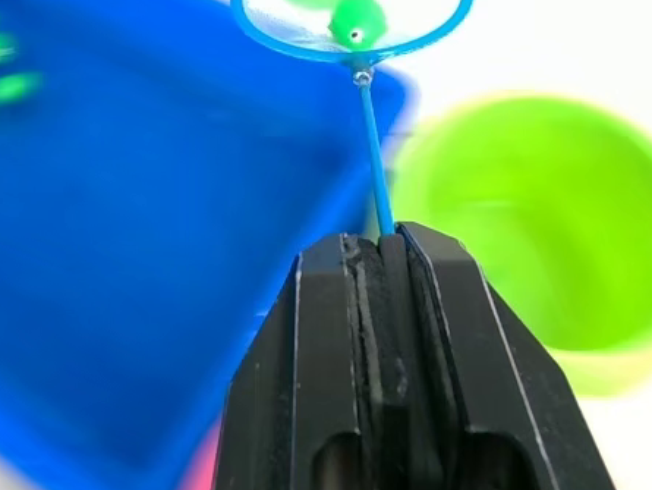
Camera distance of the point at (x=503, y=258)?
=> 24.9 cm or so.
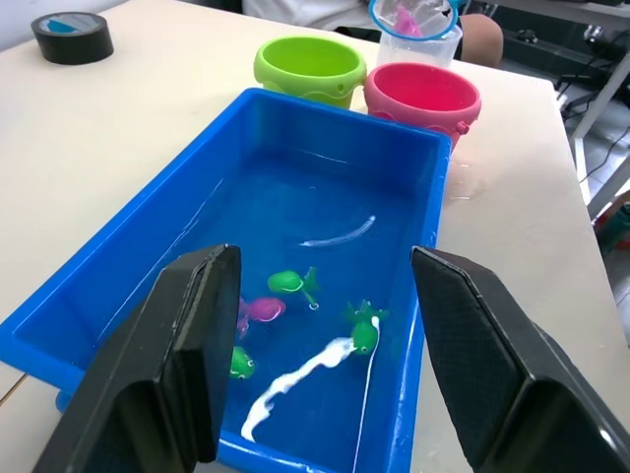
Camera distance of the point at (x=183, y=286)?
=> 6.9 cm or so.
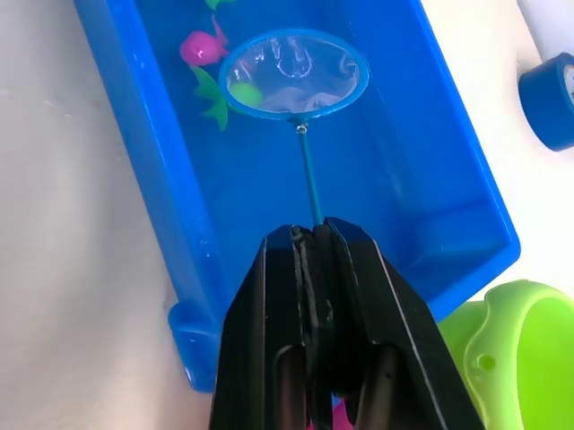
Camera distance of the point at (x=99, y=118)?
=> 16.7 cm or so.
